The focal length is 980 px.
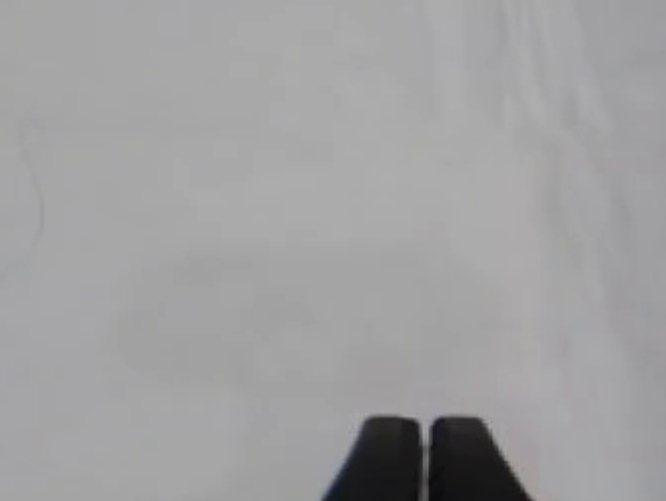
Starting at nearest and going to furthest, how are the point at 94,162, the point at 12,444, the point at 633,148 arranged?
the point at 12,444
the point at 94,162
the point at 633,148

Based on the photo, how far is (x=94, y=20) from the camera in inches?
11.34

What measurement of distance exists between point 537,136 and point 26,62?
0.14 metres

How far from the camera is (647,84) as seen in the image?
0.30m

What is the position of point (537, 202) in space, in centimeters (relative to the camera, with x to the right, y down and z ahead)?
(5.6, -1.3, 26.6)

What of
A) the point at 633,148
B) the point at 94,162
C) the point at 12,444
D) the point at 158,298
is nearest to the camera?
the point at 12,444

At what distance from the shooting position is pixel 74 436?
210 mm

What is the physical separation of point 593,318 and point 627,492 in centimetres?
4.6

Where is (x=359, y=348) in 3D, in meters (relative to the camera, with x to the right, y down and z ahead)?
(0.006, 0.023, 0.231)

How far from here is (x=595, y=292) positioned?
24.9 centimetres

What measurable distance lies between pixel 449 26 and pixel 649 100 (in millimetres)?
66

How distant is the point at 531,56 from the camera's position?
0.30 m

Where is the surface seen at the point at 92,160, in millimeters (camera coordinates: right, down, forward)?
(-61, -23, 256)

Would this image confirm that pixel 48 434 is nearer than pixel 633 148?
Yes

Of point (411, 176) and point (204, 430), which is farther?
point (411, 176)

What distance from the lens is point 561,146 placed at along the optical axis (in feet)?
0.92

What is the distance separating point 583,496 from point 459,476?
128mm

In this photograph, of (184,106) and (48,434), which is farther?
(184,106)

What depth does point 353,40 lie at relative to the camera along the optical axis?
0.977 ft

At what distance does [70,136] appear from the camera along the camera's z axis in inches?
10.24

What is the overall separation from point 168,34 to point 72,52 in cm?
2.7

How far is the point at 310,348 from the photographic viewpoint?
0.753 feet

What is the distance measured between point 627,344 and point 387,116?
0.09m
